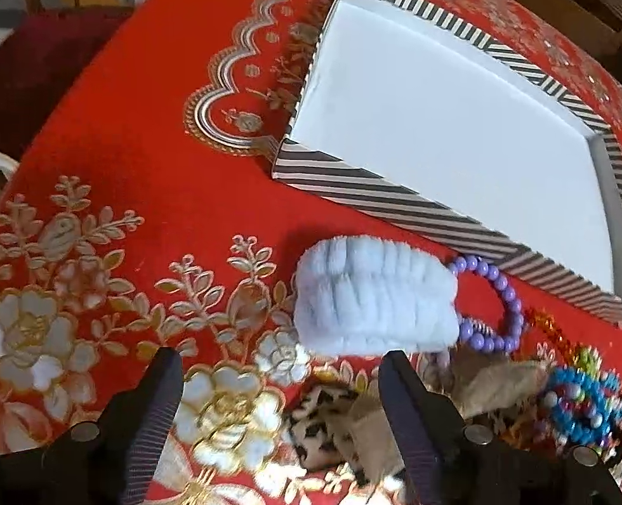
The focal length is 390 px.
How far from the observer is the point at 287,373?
0.579ft

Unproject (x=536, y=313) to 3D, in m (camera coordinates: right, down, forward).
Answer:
(0.152, 0.039, 0.230)

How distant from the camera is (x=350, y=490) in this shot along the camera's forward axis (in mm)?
162

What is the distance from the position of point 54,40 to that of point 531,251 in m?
0.867

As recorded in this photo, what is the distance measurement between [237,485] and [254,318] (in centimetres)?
7.9

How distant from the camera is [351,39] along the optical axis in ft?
0.928

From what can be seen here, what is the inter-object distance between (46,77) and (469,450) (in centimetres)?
79.4

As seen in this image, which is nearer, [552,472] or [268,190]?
[552,472]

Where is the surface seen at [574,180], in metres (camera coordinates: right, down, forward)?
(0.254, -0.070, 0.310)

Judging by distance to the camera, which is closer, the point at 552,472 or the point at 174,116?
the point at 552,472

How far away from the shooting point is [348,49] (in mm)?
276

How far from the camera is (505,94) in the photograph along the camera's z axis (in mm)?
321

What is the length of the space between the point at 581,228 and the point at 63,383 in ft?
1.272

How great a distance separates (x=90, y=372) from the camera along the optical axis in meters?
0.149

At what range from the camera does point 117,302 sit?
165mm

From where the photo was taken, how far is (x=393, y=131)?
0.253 meters

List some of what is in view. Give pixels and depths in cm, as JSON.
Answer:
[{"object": "leopard scrunchie", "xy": [322, 433], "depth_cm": 16.0}]

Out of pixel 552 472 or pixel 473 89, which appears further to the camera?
pixel 473 89
